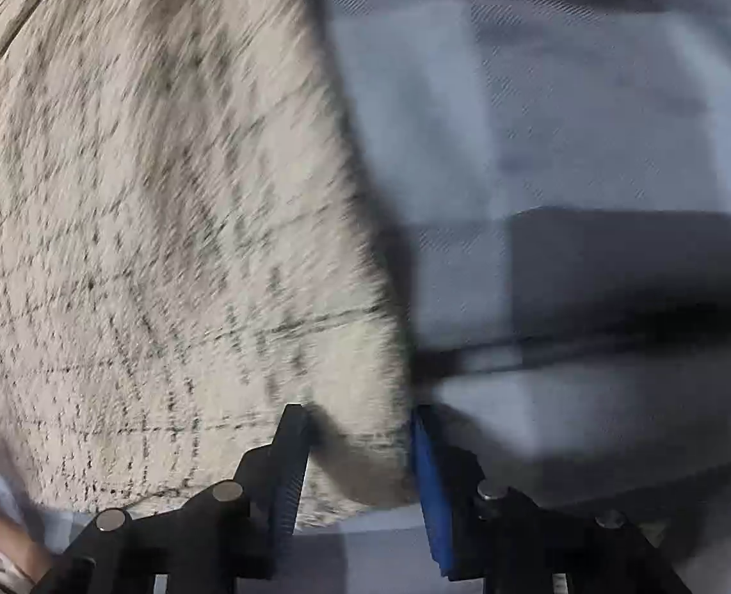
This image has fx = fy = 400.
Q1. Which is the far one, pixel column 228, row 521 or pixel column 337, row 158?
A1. pixel column 337, row 158

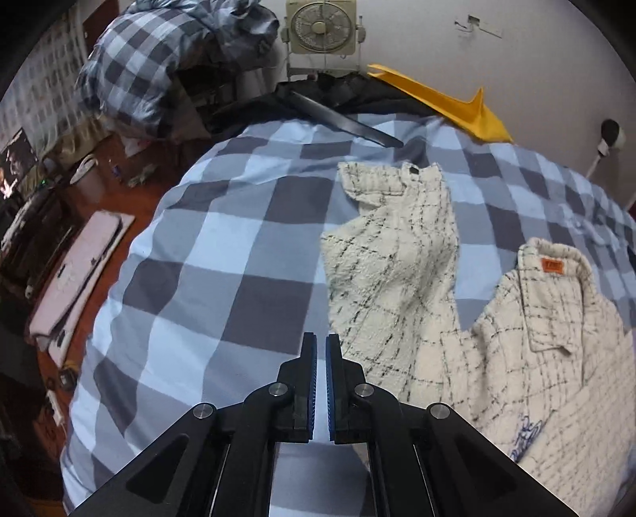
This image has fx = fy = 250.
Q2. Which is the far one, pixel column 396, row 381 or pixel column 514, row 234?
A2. pixel column 514, row 234

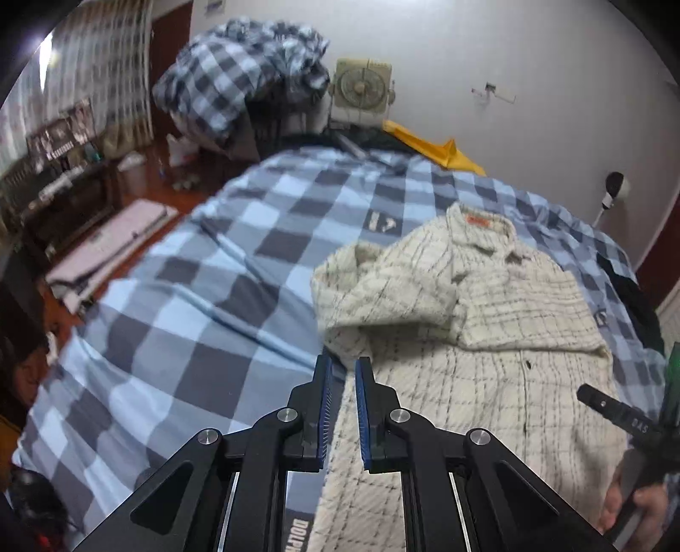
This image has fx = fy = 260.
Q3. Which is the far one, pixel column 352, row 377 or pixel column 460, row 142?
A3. pixel column 460, row 142

